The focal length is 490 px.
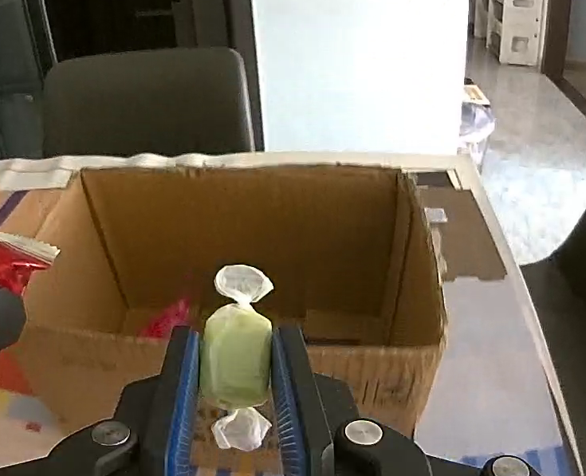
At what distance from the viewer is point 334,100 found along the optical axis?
1.386 m

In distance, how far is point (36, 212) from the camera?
566mm

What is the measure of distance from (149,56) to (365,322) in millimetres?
576

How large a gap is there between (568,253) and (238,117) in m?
0.587

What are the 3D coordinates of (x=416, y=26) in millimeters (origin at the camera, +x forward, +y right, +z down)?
(1231, 351, -569)

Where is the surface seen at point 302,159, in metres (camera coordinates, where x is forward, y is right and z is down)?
(0.646, 0.013, -0.104)

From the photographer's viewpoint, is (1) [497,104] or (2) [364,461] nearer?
(2) [364,461]

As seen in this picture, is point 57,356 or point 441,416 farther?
point 441,416

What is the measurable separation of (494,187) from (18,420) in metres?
1.951

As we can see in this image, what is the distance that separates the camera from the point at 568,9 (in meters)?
2.747

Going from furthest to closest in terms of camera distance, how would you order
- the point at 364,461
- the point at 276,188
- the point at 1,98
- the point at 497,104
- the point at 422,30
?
the point at 497,104, the point at 1,98, the point at 422,30, the point at 276,188, the point at 364,461

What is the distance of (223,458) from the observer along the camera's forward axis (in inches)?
11.49

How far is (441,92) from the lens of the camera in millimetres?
1347

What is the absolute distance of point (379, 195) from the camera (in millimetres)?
324

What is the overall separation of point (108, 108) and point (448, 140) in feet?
3.435

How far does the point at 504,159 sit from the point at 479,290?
1.903 metres

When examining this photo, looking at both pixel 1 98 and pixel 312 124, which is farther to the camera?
pixel 1 98

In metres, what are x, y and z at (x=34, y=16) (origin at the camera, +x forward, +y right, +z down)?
(1.357, -0.851, -0.740)

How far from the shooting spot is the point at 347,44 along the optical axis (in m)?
1.279

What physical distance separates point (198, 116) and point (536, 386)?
2.001 feet

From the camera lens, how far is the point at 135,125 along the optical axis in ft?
2.473

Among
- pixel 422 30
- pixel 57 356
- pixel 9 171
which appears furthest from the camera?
pixel 422 30

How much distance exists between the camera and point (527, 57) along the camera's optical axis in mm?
3103
